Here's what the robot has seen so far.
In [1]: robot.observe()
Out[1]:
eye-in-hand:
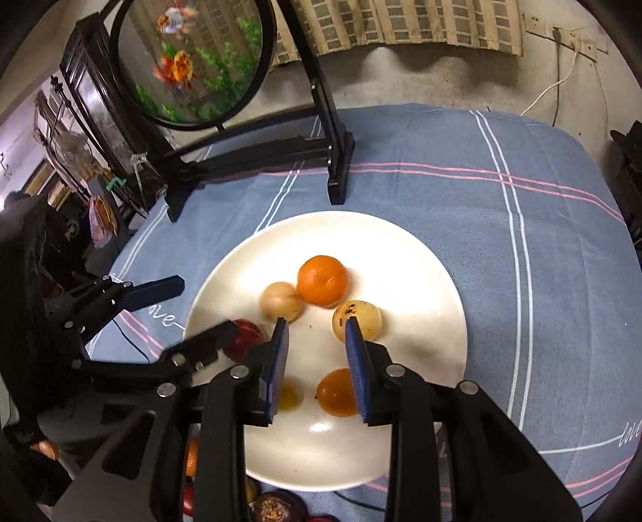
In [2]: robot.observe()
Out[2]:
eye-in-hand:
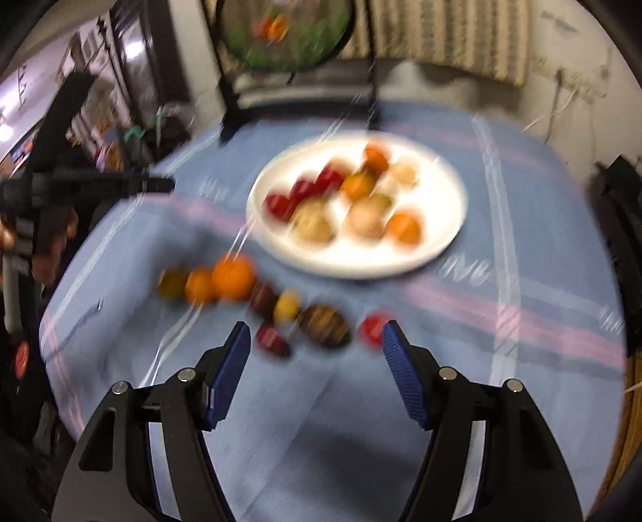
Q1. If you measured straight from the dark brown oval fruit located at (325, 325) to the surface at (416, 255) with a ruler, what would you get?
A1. 4.2 inches

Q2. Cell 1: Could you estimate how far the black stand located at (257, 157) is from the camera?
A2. 14.1 inches

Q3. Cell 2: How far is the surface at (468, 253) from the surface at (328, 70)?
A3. 43.0 inches

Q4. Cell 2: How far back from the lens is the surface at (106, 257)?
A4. 12.6 inches

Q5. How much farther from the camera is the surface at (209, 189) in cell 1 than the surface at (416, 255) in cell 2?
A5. 8.3 inches

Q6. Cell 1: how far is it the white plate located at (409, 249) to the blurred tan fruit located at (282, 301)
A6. 4.7 inches

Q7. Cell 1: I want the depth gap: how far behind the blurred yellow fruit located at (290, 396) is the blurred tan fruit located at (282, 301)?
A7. 1.2 inches

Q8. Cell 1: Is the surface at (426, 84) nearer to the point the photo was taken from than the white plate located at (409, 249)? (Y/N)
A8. N

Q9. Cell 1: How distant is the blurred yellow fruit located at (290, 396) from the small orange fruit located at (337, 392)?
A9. 1.9 inches

